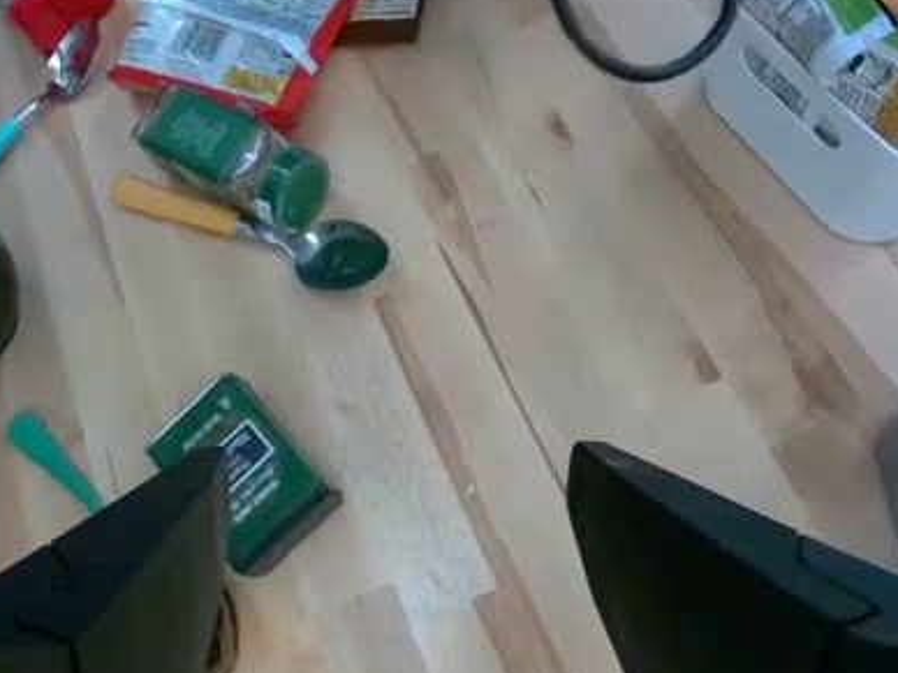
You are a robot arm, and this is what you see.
How much approach distance remains between the fingertips and the white bin @ (x=873, y=190)? Use mm. Use a full sentence. In the pointing direction, the distance still to close between the jaws and the white bin @ (x=873, y=190) is 206 millimetres.
For the fingers to point straight at the white bin @ (x=873, y=190), how much horizontal and vertical travel is needed? Use mm. Use a full sentence. For a straight-on approach to the white bin @ (x=873, y=190), shift the end effector 201 millimetres right and 13 millimetres up.
Check the distance from my fingertips to the green handle @ (x=31, y=435). Use mm. Use a full sentence. The distance from the fingertips to the green handle @ (x=31, y=435) is 368 millimetres.
